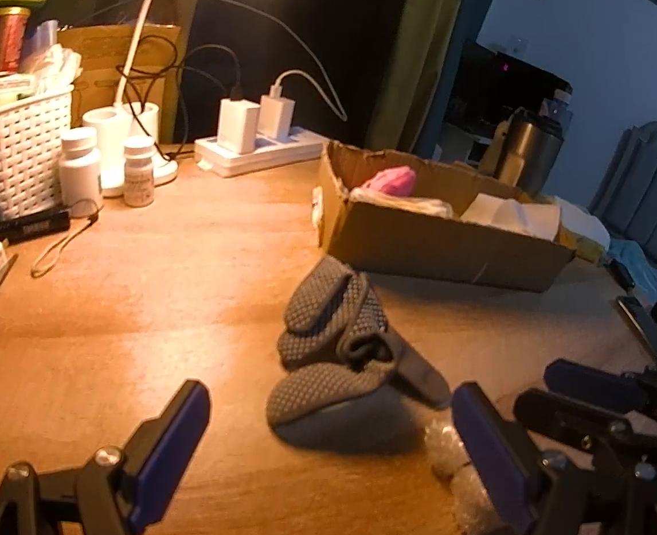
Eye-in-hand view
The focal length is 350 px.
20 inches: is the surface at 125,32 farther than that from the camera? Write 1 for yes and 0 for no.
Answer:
0
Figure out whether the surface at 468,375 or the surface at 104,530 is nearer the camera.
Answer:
the surface at 104,530
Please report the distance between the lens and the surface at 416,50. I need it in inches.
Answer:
33.4 inches
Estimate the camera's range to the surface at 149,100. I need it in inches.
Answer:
14.0 inches
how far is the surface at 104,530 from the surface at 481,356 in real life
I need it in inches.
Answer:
10.1 inches
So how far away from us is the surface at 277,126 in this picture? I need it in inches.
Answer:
17.2 inches
